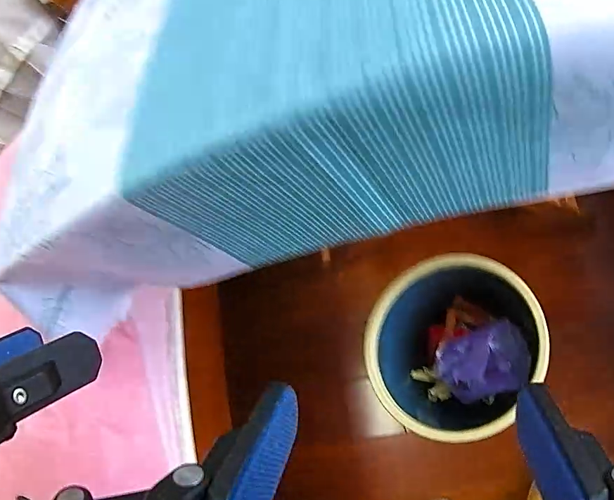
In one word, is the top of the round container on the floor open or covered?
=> Open
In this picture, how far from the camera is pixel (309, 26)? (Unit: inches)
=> 7.6 in
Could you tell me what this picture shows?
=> It looks down past a table covered with a teal-striped and pale cloth to a round container of rubbish on a reddish-brown wooden floor, with parts of a black and blue gripper at the edges.
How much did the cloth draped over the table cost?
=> The photo can't tell me that.
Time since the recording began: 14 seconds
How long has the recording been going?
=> It has been going for 14 seconds.
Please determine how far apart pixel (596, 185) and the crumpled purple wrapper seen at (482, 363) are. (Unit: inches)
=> 14.4 in
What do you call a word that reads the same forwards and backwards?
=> A word like that is called a palindrome.
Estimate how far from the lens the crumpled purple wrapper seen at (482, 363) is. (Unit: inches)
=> 20.8 in
